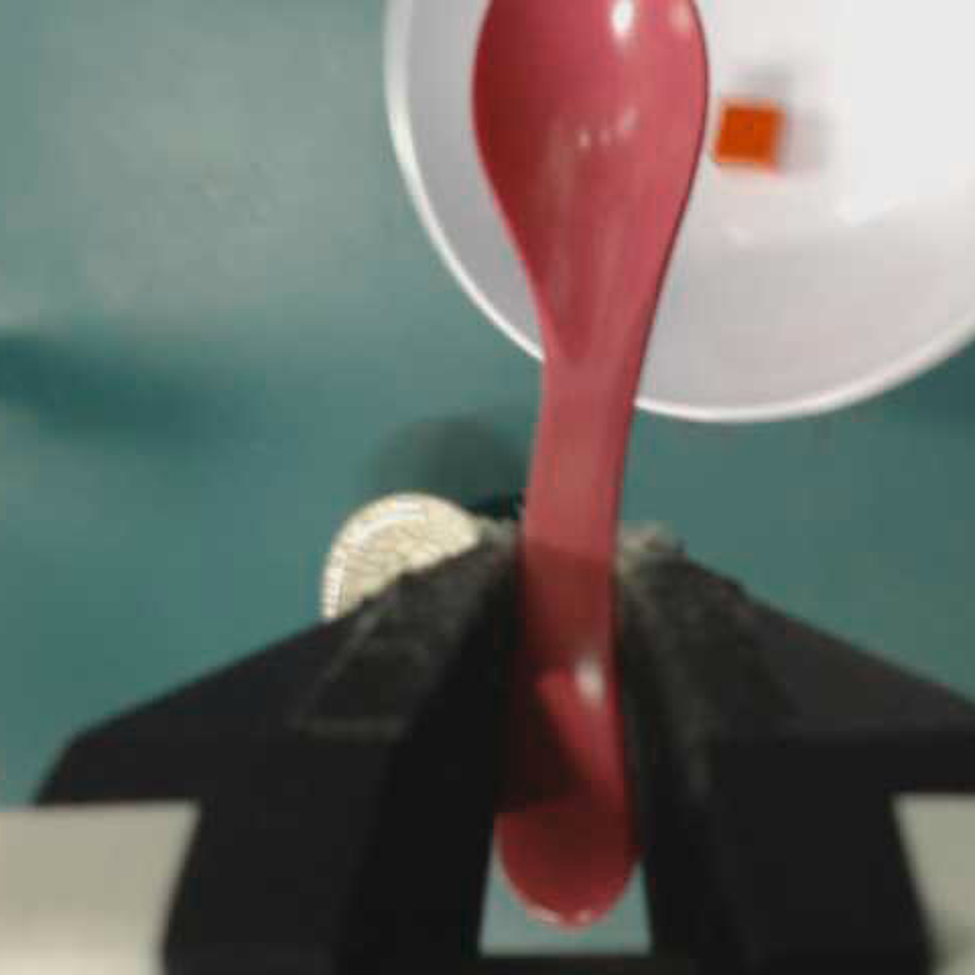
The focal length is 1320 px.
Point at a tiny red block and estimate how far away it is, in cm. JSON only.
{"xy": [748, 137], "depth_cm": 30.4}
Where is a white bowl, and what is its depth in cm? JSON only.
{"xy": [917, 226], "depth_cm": 28.7}
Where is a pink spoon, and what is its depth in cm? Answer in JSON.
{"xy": [592, 305], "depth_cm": 16.2}
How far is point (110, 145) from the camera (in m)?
0.404
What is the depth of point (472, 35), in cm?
28.8
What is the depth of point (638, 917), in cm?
37.7
